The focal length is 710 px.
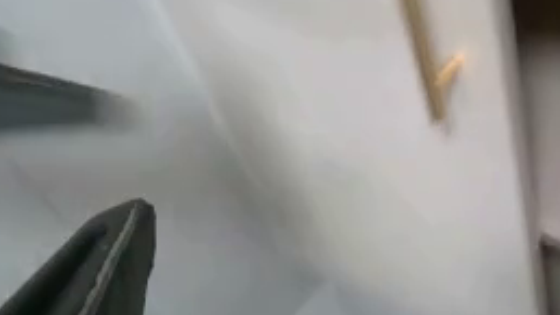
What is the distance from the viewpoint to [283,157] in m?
0.808

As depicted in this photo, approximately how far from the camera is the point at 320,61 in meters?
0.594

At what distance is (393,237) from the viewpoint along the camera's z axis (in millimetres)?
749

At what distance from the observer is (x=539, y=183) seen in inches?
24.49

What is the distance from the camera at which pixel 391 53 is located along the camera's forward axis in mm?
510

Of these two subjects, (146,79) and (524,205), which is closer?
(524,205)

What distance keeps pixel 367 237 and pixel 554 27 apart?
30.6cm

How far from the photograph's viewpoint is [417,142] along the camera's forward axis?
0.575 metres

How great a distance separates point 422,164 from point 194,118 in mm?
343

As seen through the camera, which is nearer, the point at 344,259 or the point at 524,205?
the point at 524,205

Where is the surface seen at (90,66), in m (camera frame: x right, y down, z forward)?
(-0.183, -0.087, 0.755)

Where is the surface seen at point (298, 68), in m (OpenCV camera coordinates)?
(0.018, -0.074, 0.625)

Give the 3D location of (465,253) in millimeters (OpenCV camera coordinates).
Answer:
(177, 91, 660)

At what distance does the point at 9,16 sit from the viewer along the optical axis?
2.270 feet

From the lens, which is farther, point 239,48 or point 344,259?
point 344,259

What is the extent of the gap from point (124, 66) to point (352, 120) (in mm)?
265

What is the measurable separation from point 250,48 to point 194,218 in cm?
32.3

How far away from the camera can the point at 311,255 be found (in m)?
1.004

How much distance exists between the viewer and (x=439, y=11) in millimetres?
443

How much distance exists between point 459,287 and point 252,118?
0.283 metres

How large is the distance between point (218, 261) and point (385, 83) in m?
0.501
